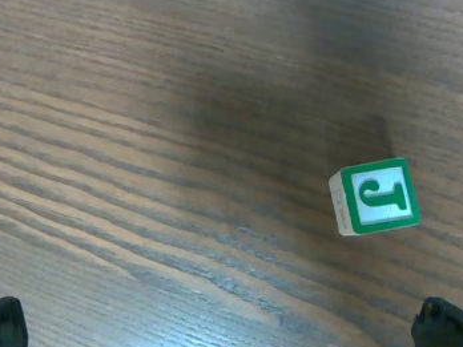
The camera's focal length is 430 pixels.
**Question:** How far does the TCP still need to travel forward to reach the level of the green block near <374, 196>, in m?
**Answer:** 0.094 meters.

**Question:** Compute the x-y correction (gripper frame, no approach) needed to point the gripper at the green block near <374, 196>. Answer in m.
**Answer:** 0.070 meters to the right and 0.021 meters down.

